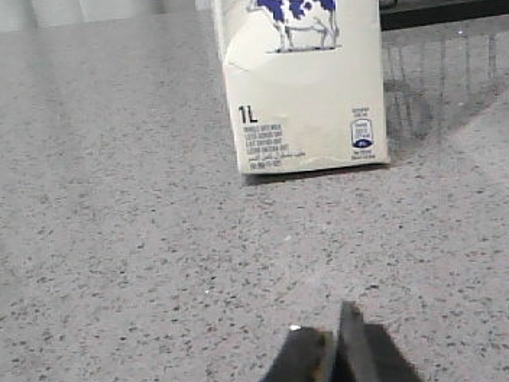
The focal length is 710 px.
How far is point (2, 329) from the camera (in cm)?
26.1
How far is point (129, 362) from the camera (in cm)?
23.5
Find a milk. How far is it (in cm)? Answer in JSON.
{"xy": [295, 52], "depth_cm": 31.5}
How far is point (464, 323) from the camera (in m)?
0.232
